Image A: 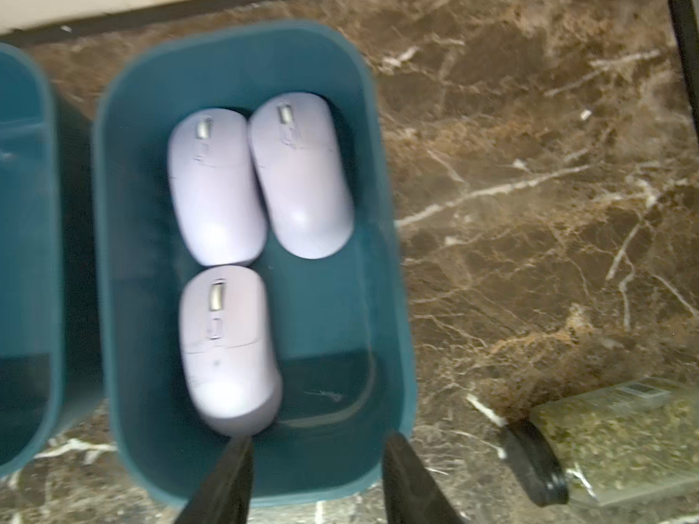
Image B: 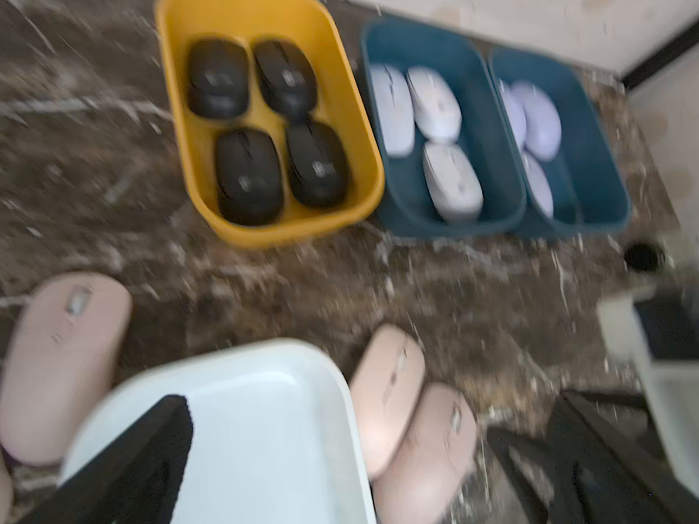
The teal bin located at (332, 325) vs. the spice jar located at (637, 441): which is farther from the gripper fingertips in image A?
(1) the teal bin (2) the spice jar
2
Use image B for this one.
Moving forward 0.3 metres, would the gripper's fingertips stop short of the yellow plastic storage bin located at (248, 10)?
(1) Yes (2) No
1
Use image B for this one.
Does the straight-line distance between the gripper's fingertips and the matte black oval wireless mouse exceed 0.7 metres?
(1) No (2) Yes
1
